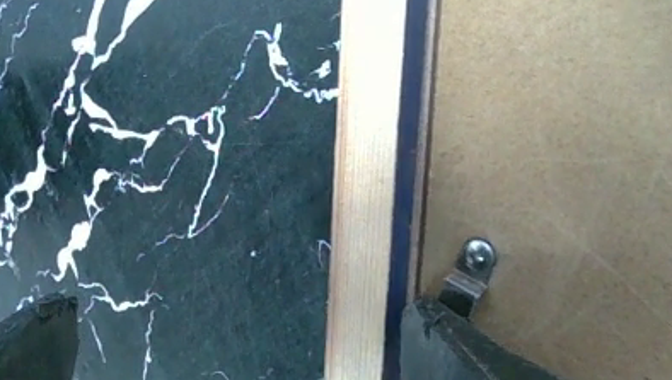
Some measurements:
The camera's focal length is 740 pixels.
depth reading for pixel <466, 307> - 5.7 inches.
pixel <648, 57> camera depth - 4.8 inches.
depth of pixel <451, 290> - 5.8 inches.
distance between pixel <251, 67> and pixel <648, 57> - 3.9 inches.
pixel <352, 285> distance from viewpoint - 6.1 inches.
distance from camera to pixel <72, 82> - 9.6 inches.
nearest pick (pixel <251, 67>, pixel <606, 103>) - Pixel <606, 103>.
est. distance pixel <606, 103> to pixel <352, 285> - 2.4 inches.
